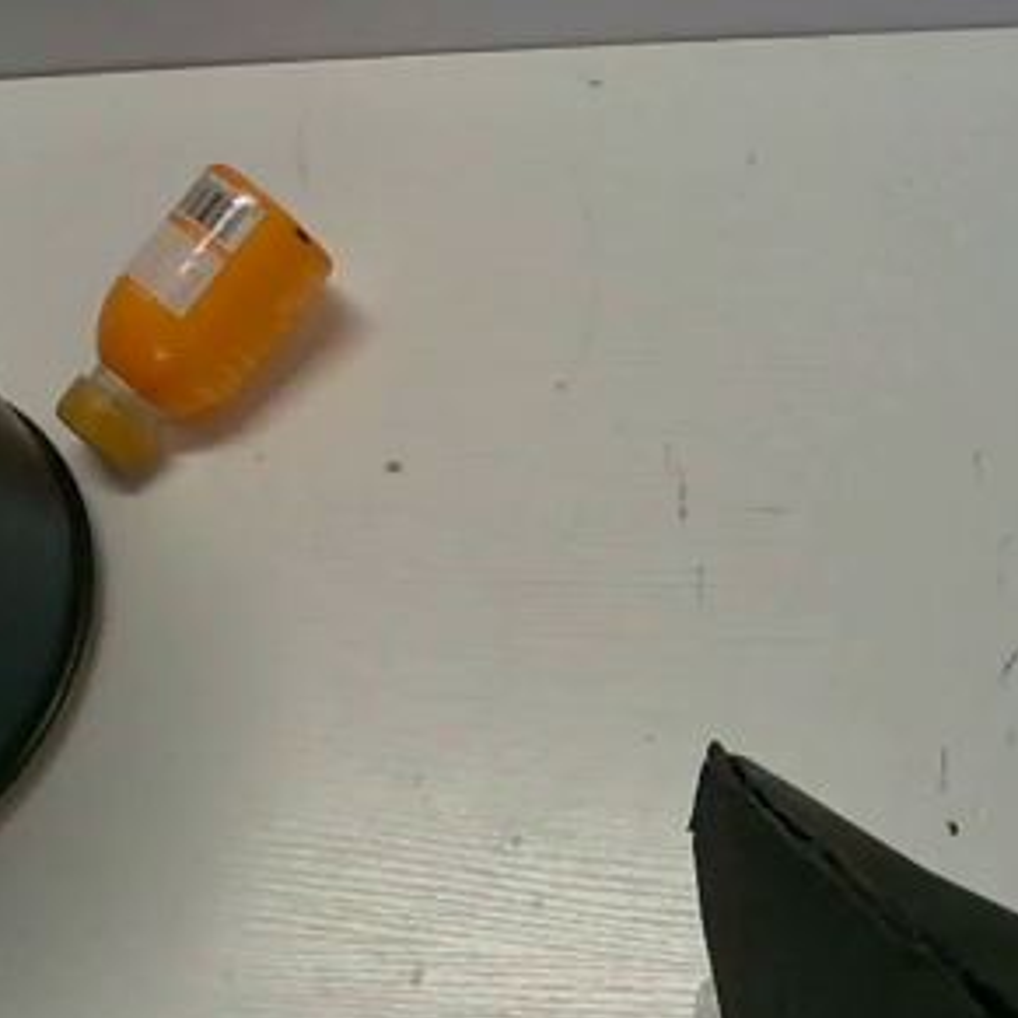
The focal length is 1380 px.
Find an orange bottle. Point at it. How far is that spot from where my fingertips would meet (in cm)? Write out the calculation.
Where the fingertips would meet: at (324, 786), depth ≈ 14.9 cm
Orange bottle: at (229, 271), depth ≈ 51.8 cm
Ahead = object depth − fingertip depth = 51.8 − 14.9 = 36.9 cm
Right of the fingertips ≈ -5.2 cm
Down from the fingertips ≈ -15.3 cm
Straight-line distance = √(ahead² + right² + down²) = √(36.9² + (-5.2)² + (-15.3)²) = 40.3 cm
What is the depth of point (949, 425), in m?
0.50
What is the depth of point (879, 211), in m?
0.55
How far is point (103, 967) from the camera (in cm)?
48.0
